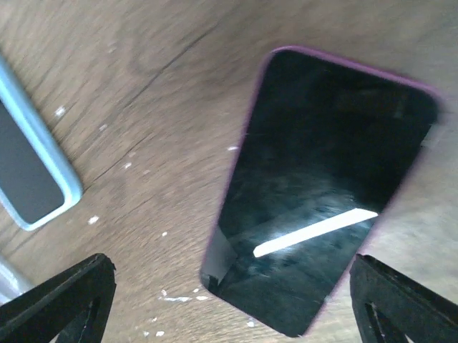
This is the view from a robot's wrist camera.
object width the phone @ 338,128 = 7.1 centimeters
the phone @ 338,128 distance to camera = 12.0 centimeters
